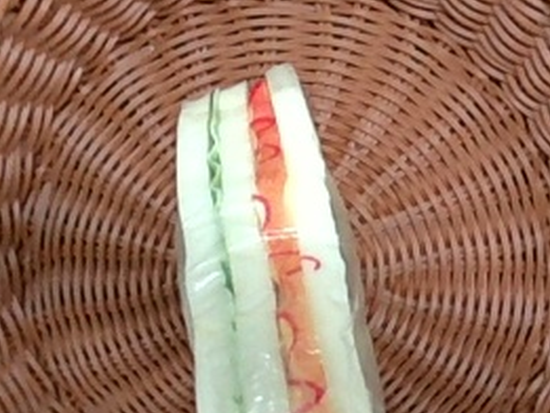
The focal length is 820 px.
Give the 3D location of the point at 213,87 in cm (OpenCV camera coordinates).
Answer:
(-2.3, -4.5, 31.8)

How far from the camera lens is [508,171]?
0.32m

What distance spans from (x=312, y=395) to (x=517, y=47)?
15.1 centimetres

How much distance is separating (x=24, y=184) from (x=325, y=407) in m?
0.17

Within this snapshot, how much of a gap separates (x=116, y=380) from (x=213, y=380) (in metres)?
0.12

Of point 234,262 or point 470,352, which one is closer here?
point 234,262

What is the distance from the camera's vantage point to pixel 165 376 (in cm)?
33.2

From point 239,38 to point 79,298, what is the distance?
122 mm

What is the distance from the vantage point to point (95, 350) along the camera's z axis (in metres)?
0.34

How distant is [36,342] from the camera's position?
0.34 meters

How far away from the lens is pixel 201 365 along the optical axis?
230 millimetres

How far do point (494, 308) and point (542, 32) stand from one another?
10.6 cm

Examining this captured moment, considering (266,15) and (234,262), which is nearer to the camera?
(234,262)

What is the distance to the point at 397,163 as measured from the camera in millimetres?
317

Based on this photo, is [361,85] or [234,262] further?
[361,85]

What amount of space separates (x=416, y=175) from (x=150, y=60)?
0.11 metres

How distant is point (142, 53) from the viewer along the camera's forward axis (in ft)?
1.06

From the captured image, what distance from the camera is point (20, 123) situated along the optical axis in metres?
0.32

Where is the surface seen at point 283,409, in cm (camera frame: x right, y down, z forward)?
(0.2, 5.6, 21.9)

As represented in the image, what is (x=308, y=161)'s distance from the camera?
25.8cm

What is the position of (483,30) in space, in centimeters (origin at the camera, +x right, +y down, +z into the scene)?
(7.6, -6.4, 30.0)
